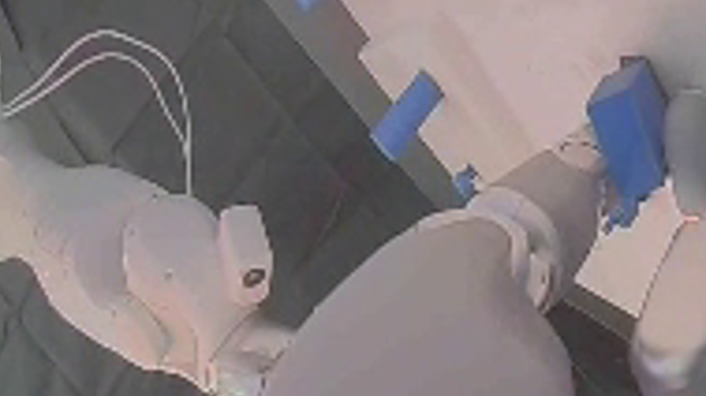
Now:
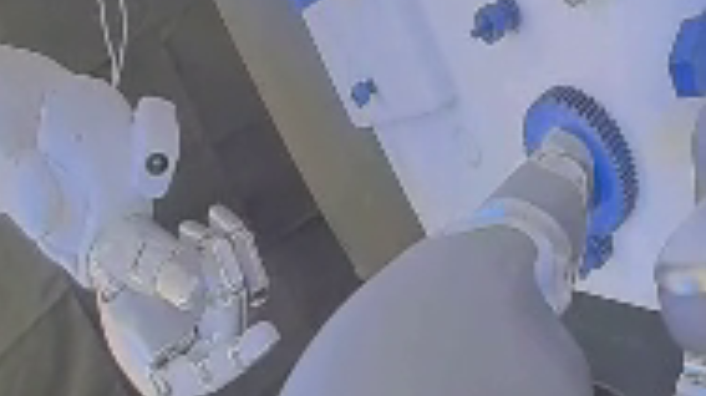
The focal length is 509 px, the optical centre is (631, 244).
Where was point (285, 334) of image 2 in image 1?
hidden
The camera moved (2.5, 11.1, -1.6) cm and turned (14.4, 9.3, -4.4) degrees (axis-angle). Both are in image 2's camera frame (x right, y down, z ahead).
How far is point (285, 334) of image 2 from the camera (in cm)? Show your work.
Match in image 1: hidden, so can't triangulate
Depth by eye ~ 98.4 cm
